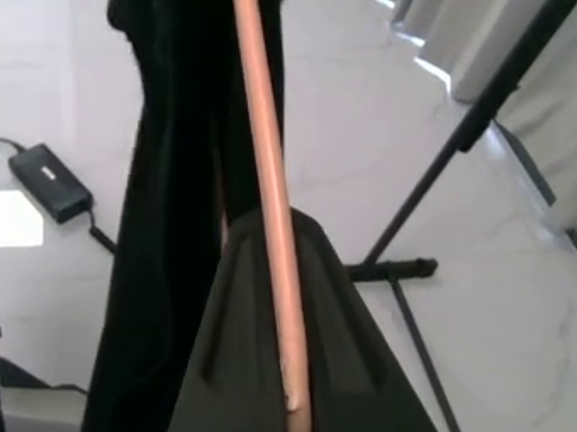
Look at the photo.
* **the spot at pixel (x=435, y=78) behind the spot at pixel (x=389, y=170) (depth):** 0.34 m
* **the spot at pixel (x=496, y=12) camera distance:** 1.72 m
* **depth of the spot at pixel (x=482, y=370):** 1.29 m
